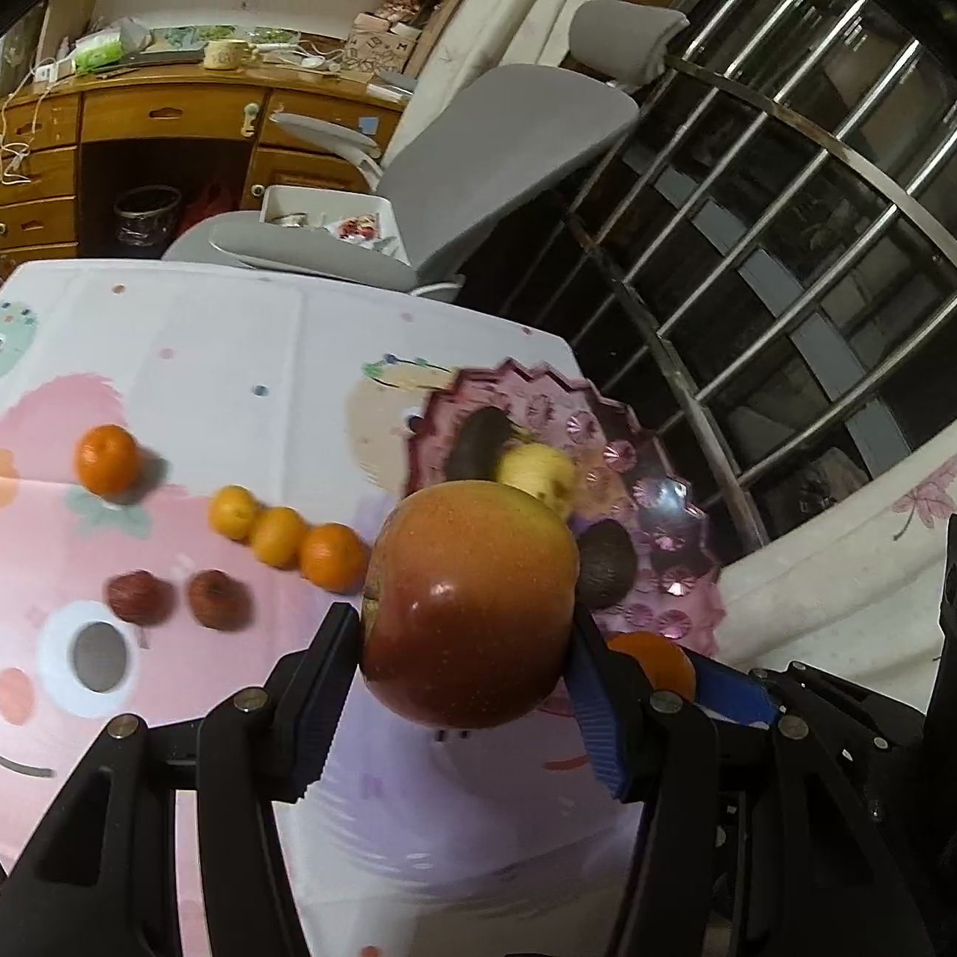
Q1. If a scanner moves across this frame right to left, which of the large orange at pixel (108, 453) or the avocado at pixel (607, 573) gets scanned earlier?
(A) the large orange
(B) the avocado
A1. (B)

Q2. If I'm looking into the lens and want the avocado moved next to the large orange at pixel (108, 453), do I move it to my left or right?
(A) left
(B) right
A2. (B)

